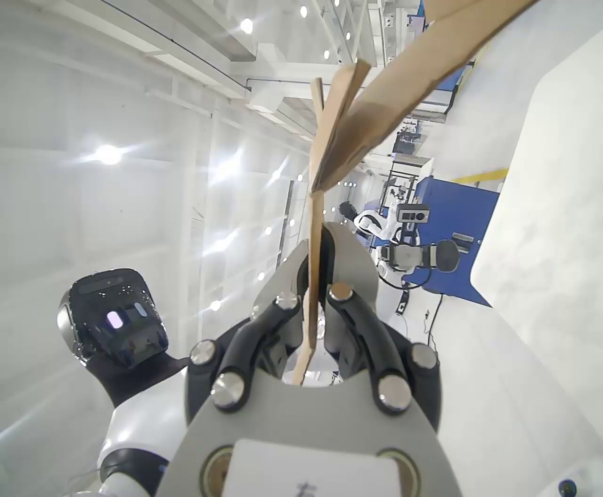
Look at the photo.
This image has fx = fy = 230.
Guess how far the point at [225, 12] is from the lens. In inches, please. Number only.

142.5

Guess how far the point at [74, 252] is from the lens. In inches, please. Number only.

109.6

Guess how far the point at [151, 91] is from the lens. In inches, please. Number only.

126.4

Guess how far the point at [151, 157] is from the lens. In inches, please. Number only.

134.9

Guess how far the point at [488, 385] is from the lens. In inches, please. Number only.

48.9

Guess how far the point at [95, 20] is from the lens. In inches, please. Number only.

88.4

